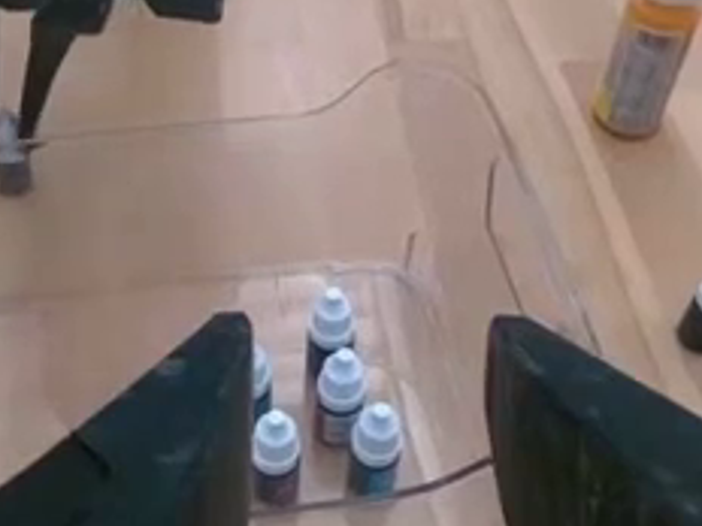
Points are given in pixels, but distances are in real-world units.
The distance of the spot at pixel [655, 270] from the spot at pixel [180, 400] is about 409 millimeters.
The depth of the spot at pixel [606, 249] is 471 millimeters.
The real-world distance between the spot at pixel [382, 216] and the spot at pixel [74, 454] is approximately 405 millimeters.
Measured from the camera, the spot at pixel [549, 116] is 532 millimeters away.
